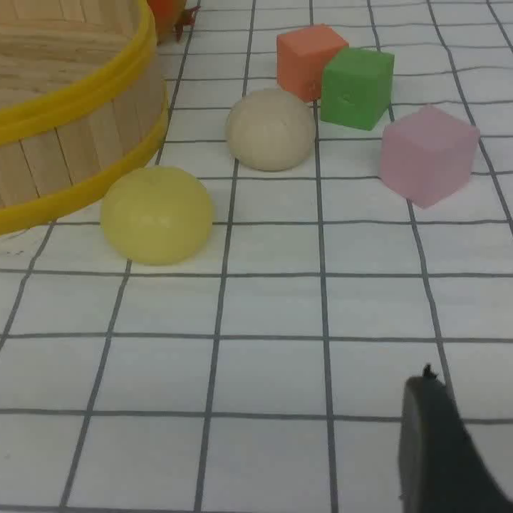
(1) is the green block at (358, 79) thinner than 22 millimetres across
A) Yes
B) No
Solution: B) No
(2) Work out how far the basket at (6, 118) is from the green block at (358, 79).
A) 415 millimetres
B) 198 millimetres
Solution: B) 198 millimetres
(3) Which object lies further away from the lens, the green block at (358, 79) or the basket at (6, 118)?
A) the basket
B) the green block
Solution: B) the green block
